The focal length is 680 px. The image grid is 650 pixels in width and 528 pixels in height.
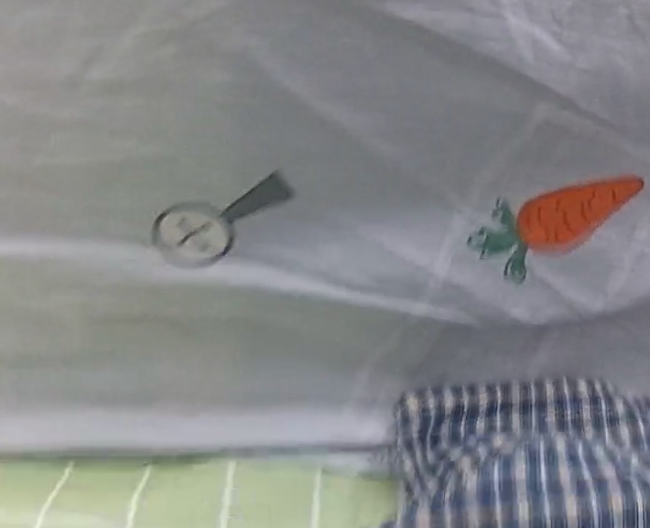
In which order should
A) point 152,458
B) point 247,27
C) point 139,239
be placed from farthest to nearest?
point 152,458 > point 139,239 > point 247,27

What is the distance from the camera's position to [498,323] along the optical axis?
0.260 meters

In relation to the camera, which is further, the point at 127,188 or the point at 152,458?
the point at 152,458

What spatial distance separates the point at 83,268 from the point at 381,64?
0.123 metres

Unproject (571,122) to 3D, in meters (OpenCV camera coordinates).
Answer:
(0.081, -0.050, 0.216)

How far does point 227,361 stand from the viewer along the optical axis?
26.0cm

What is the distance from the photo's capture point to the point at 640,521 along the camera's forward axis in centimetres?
19.4

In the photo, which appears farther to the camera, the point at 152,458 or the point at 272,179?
the point at 152,458

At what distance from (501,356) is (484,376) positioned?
0.012m

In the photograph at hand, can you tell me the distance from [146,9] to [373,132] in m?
0.080

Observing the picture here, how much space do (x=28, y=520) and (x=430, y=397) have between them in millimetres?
170

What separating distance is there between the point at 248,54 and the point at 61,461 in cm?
18.3

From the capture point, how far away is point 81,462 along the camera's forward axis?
0.268m

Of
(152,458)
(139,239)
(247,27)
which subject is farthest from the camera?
(152,458)

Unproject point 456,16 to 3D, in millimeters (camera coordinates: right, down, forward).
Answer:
(38, -75, 193)

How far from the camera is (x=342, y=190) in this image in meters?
0.226

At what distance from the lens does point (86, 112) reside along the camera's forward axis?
0.203 meters

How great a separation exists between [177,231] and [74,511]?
0.389 feet

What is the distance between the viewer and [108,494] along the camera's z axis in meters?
0.254

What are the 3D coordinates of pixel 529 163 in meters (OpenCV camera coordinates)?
(0.068, -0.036, 0.224)

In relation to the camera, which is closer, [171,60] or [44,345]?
[171,60]

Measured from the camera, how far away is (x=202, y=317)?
0.248 m

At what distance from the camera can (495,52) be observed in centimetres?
20.1
